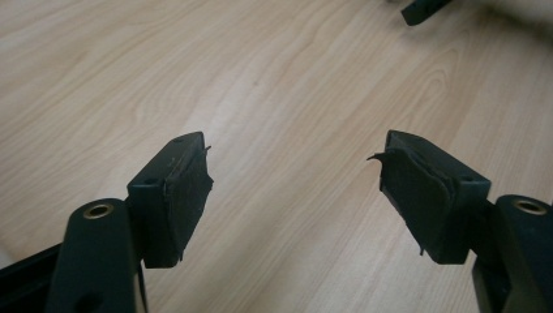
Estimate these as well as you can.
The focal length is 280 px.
Looking through the camera, the spot at (103, 114) is about 20.1 cm away.
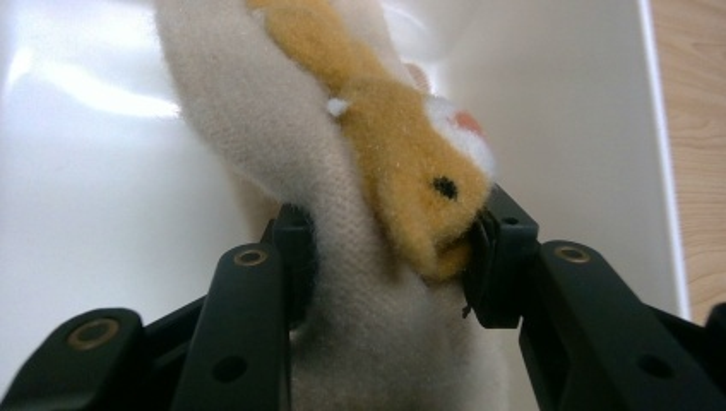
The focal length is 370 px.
Looking through the camera, the spot at (206, 202) is about 14.7 cm away.
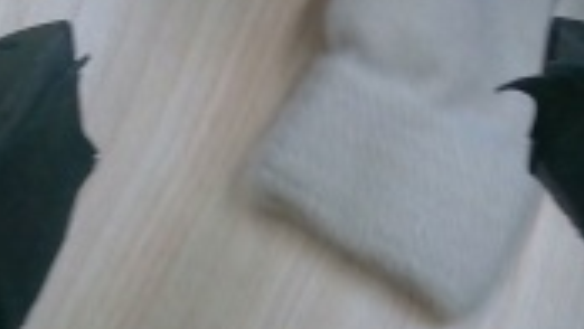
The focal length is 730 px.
Looking through the camera, the spot at (491, 206) is about 21.5 cm away.
